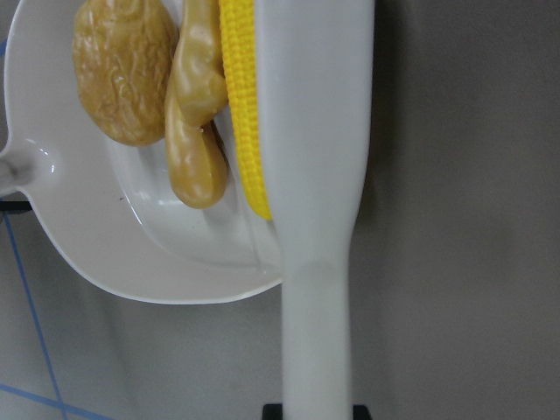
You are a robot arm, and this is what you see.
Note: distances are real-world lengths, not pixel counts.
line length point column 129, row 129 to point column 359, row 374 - 203 millimeters
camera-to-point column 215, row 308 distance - 305 millimeters
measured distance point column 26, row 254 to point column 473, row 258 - 475 millimeters
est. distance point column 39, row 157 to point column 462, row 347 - 310 millimeters
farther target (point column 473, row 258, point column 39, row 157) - point column 39, row 157
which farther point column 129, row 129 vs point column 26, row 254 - point column 26, row 254
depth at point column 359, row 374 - 244 millimeters
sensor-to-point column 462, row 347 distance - 206 millimeters
